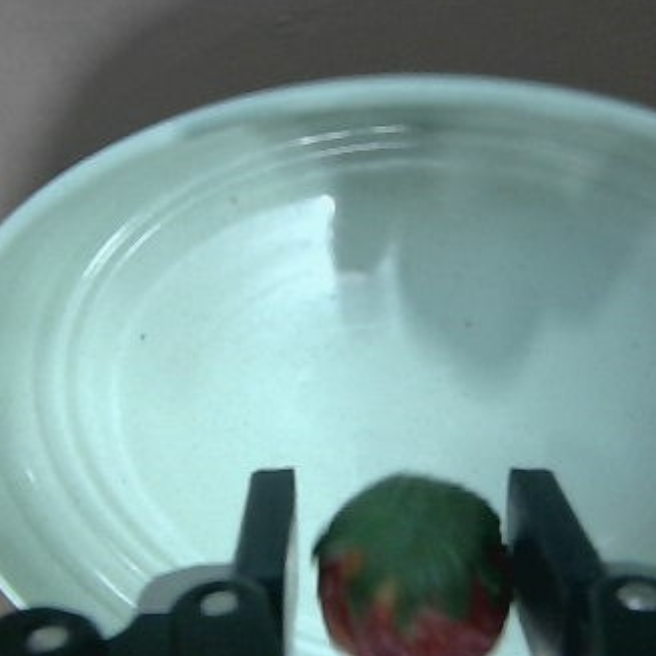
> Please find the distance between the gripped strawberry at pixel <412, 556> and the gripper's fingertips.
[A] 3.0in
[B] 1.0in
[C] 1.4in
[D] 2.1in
B
